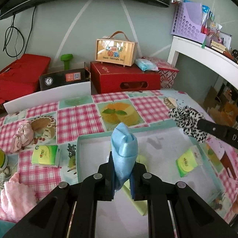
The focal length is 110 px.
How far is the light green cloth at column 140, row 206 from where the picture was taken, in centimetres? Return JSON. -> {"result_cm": 15.2}
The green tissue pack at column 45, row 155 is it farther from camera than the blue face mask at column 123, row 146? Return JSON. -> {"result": true}
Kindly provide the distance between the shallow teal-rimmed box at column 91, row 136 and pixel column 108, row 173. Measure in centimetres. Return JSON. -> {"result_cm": 16.4}
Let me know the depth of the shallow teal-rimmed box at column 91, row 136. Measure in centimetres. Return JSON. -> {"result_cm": 23.4}
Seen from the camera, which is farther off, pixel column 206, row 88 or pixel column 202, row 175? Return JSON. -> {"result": "pixel column 206, row 88"}
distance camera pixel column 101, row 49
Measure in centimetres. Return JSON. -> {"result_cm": 50.3}
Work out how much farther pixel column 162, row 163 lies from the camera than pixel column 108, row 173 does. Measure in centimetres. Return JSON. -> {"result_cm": 14.8}
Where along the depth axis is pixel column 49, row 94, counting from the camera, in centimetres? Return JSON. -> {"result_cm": 35.7}
